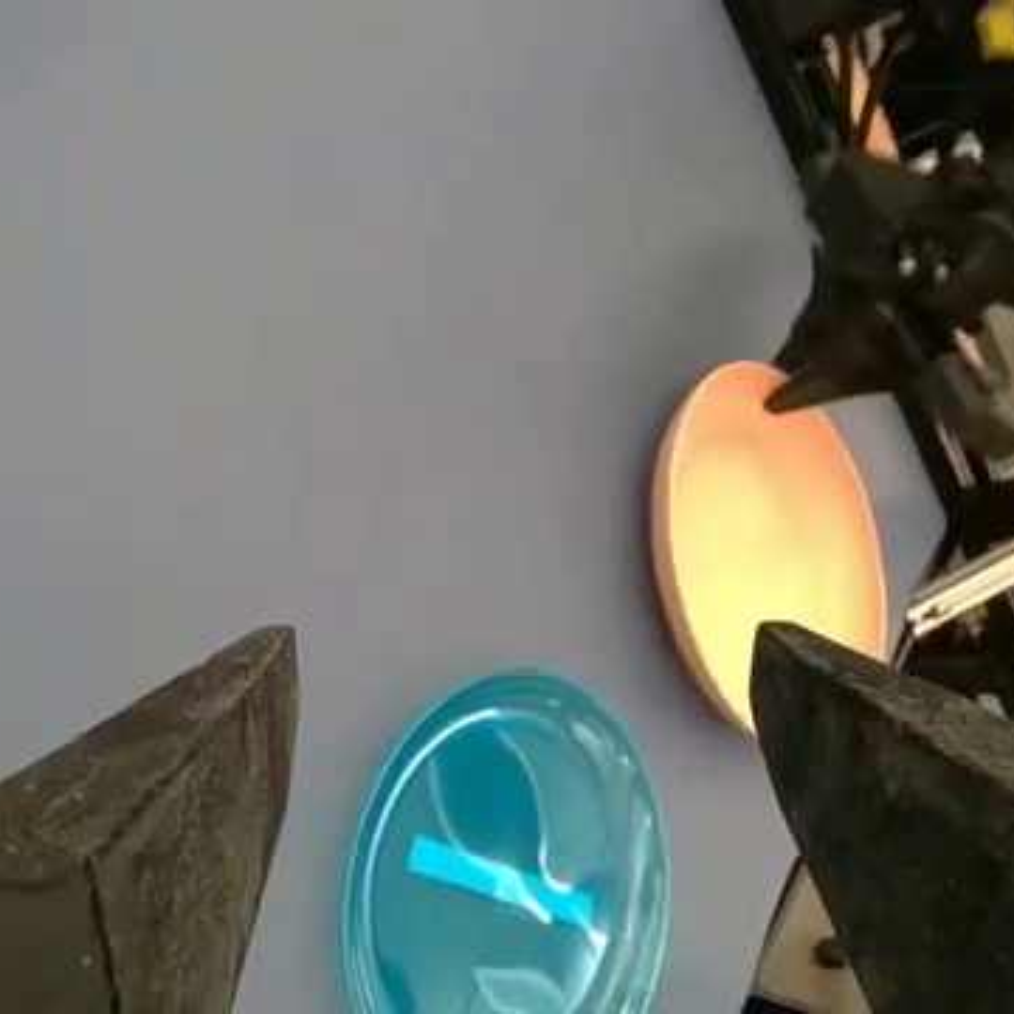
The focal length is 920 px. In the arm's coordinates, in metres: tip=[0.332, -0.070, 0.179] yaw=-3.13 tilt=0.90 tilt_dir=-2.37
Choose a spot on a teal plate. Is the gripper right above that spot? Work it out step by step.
Teal plate: at (508, 871)
Going straight down, the gripper lands at: (37, 700)
Gap right in the picture: about 0.170 m
Gap up in the picture: about -0.061 m
Picture right, in the arm's axes = (cos(yaw), sin(yaw)) = (cos(-3.13), sin(-3.13)) = (-1.000, -0.012)
Picture up, in the arm's axes = (-sin(yaw), cos(yaw)) = (0.012, -1.000)
Move = gap right * picture right + gap up * picture up = 0.170 * (-1.000, -0.012) + (-0.061) * (0.012, -1.000) = (-0.171, 0.059) m
Target = tip + move = (0.332, -0.070) + (-0.171, 0.059) = (0.161, -0.011) m
Distance to move = sqrt((-0.171)^2 + 0.059^2) = 0.181 m
Lined up (within 0.02 m)? 0.181 >= 0.02, so no
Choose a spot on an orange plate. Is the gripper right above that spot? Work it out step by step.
Orange plate: at (764, 533)
Going straight down, the gripper lands at: (37, 700)
Gap right in the picture: about 0.356 m
Gap up in the picture: about 0.089 m
Picture right, in the arm's axes = (cos(yaw), sin(yaw)) = (cos(-3.13), sin(-3.13)) = (-1.000, -0.012)
Picture up, in the arm's axes = (-sin(yaw), cos(yaw)) = (0.012, -1.000)
Move = gap right * picture right + gap up * picture up = 0.356 * (-1.000, -0.012) + 0.089 * (0.012, -1.000) = (-0.355, -0.093) m
Target = tip + move = (0.332, -0.070) + (-0.355, -0.093) = (-0.023, -0.163) m
Distance to move = sqrt((-0.355)^2 + (-0.093)^2) = 0.367 m
Lined up (within 0.02 m)? 0.367 >= 0.02, so no
